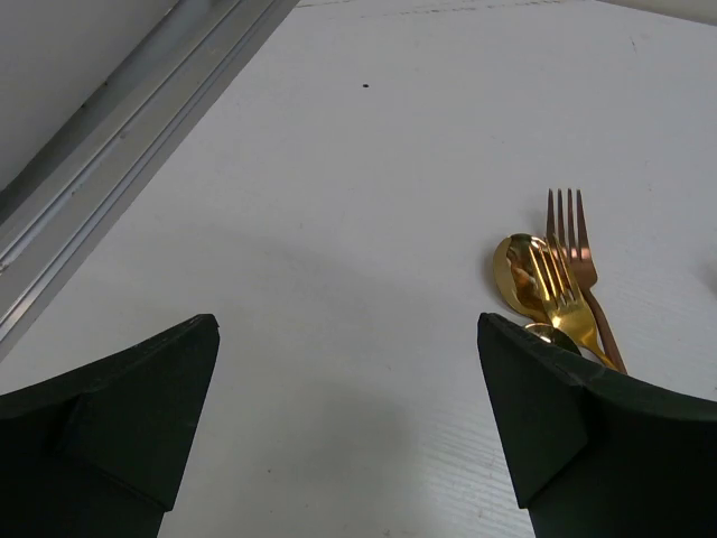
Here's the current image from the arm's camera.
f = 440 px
Measure the gap from the fingertips to the copper fork at pixel (585,269). Reply in plain English.
Something like 158 millimeters.
Measure the gap from the fingertips to the gold spoon at pixel (521,275). Reply in plain English.
Something like 121 millimeters.
Measure the gap from the fingertips to the metal rail at pixel (122,123). Reply in plain English.
Something like 276 millimeters.
